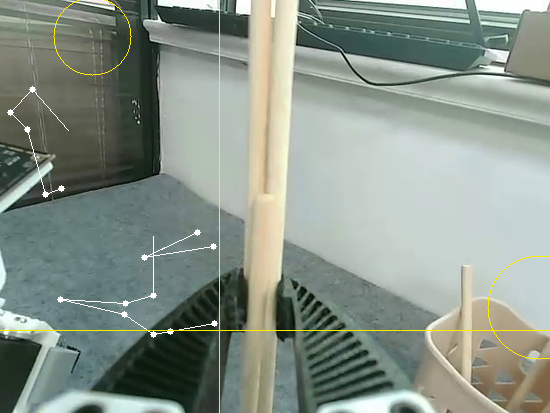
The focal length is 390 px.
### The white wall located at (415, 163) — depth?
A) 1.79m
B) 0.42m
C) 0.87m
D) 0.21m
B

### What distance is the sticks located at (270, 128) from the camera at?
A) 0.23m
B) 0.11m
B

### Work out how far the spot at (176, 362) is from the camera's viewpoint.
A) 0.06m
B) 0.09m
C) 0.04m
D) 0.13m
B

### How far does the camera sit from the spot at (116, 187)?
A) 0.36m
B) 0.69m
B

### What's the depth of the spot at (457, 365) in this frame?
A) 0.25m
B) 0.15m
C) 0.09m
A

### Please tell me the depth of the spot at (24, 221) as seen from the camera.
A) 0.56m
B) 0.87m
A

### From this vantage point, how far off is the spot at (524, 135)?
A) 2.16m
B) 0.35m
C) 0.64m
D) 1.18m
B

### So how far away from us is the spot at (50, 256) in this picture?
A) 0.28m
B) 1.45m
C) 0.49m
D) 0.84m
C

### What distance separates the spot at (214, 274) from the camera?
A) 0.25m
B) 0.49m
B

